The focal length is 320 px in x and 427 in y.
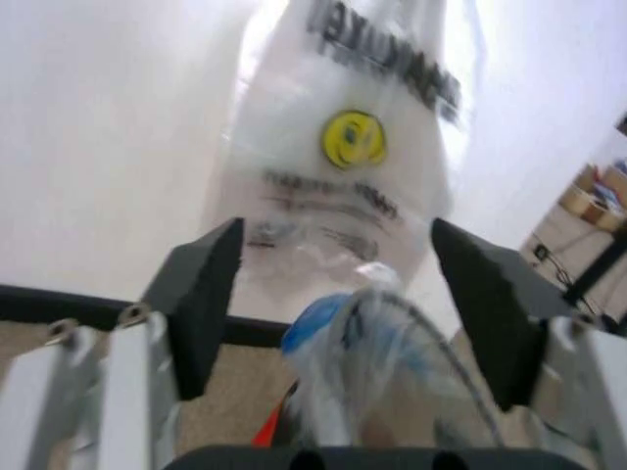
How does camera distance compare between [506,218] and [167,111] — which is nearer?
[167,111]

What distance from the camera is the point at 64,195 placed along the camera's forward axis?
0.380 meters

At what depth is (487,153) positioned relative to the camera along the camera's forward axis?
0.529 meters

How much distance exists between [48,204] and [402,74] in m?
0.445

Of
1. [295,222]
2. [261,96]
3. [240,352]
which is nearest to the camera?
[261,96]

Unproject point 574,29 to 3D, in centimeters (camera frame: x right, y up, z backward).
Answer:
(37.8, 22.5, -45.6)

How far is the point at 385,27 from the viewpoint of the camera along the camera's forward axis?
1.135ft

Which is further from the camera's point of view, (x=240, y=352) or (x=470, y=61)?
(x=240, y=352)

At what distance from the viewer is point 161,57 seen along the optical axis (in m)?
0.335

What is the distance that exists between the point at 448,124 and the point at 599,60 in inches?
12.25

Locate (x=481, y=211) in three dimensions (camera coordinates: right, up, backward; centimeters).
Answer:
(32.1, 3.9, -60.2)

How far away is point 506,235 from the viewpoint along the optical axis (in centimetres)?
66.4

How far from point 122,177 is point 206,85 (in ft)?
0.450

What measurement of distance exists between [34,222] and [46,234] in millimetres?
17

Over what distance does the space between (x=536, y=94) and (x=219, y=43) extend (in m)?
0.477

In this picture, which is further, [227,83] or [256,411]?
[256,411]

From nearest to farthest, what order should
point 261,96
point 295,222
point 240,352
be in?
point 261,96 → point 295,222 → point 240,352

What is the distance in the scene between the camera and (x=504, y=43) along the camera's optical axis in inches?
17.13

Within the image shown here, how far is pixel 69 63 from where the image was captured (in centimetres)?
31.7

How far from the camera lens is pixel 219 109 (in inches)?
14.81

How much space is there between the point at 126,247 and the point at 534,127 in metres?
0.653

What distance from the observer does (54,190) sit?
37.5 centimetres

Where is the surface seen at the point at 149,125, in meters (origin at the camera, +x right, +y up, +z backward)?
(-0.189, 0.098, -0.367)
